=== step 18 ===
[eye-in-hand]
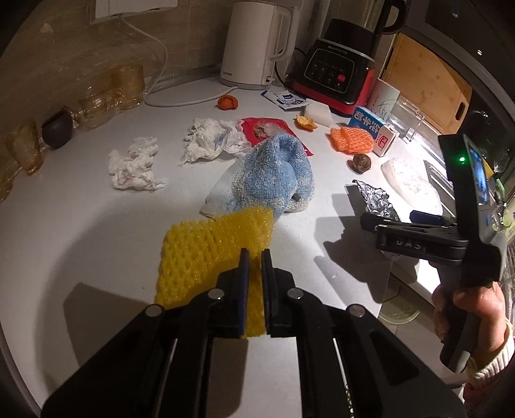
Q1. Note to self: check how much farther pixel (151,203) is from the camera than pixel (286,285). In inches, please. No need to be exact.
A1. 4

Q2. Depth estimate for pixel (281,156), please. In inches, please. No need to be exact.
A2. 7

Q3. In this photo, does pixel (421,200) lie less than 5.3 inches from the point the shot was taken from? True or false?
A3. false

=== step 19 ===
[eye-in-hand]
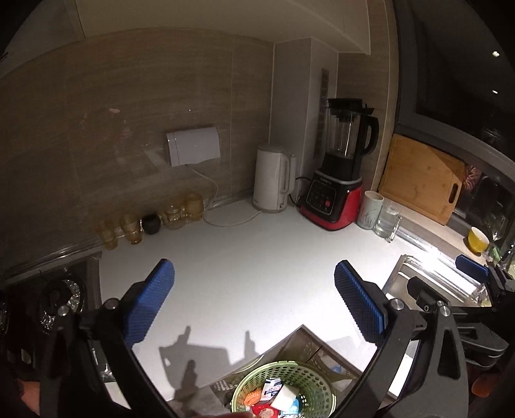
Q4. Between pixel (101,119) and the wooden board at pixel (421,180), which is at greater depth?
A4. wooden board at pixel (421,180)

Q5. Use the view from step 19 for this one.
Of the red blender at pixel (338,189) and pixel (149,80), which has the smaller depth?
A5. pixel (149,80)

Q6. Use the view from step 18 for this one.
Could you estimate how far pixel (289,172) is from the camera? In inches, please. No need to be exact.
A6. 7

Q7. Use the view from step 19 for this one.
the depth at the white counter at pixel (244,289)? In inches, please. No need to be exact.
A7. 19

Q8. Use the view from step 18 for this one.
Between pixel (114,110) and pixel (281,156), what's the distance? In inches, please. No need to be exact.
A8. 14

